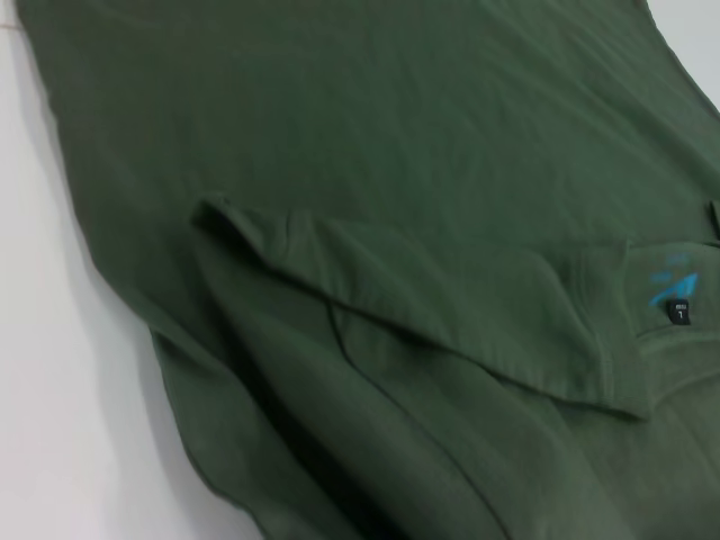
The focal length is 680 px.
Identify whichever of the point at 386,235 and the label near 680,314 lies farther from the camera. It would be the label near 680,314.
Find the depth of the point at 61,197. Depth: 24.0 cm.
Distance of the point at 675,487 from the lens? About 29.1 cm.
